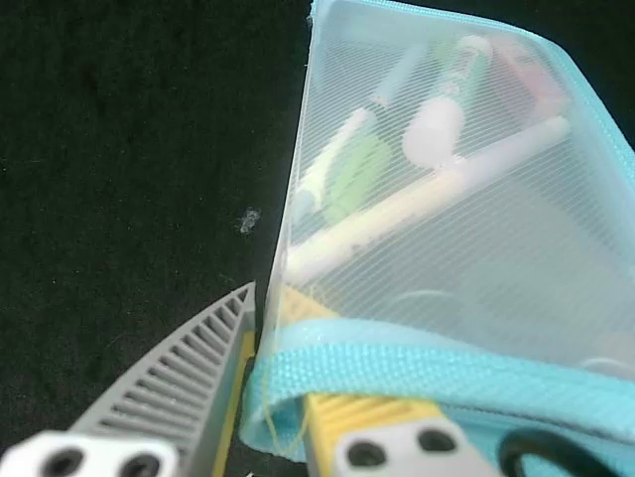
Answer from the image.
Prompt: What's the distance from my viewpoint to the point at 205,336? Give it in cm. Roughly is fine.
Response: 9 cm

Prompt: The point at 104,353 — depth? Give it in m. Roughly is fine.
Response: 0.25 m

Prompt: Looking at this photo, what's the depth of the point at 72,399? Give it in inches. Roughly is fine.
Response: 10 in

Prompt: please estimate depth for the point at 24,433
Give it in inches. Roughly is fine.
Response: 10 in

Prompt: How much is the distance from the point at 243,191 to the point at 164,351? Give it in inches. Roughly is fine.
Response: 7 in

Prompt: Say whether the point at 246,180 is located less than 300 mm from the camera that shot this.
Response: yes

